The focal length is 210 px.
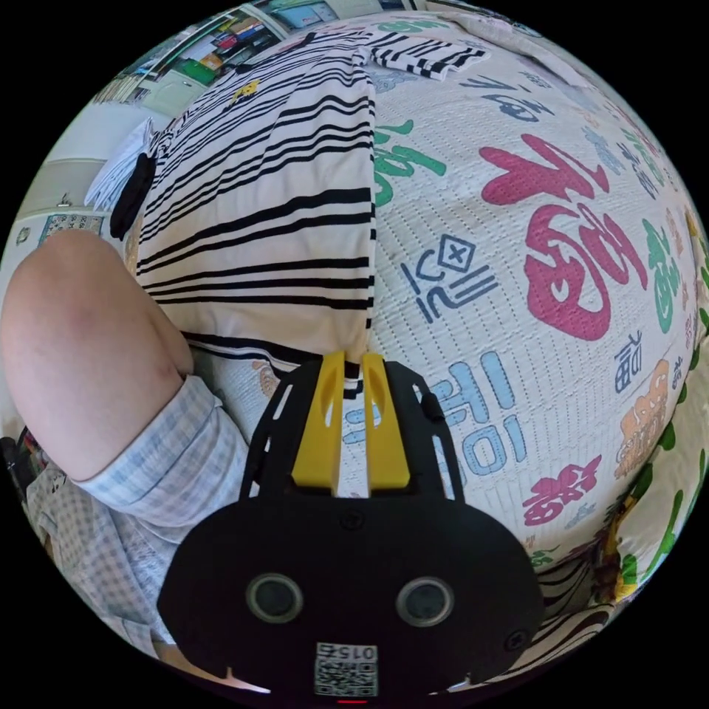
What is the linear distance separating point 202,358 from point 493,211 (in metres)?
0.34

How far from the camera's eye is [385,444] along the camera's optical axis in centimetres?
7.0

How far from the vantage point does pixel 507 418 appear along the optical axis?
13.5 cm

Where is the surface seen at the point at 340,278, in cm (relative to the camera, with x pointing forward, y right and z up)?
(14.9, -1.1, 6.2)

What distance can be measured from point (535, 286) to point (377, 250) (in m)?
0.12

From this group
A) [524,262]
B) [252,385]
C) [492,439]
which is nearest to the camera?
[524,262]

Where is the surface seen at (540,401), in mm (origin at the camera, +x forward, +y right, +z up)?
(124, 148, -33)

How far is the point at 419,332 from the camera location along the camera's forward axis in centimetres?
14.3

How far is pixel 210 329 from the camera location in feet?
0.69

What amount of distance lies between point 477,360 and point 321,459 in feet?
0.41

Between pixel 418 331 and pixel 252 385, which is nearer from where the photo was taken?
pixel 418 331

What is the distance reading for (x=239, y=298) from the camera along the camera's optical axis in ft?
0.61

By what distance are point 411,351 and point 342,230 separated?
0.10 metres

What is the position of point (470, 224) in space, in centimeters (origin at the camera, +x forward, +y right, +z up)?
(11.4, 8.0, 9.5)

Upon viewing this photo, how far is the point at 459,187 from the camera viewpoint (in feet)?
0.36

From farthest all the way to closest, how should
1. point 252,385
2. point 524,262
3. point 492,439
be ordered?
point 252,385, point 492,439, point 524,262

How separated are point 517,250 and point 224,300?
0.27 metres

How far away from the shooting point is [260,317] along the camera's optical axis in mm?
183

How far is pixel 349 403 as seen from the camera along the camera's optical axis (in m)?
0.17

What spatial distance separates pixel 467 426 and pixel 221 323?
0.26m

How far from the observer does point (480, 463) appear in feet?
0.49

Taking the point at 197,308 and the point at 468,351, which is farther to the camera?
the point at 197,308

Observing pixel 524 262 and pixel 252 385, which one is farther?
pixel 252 385
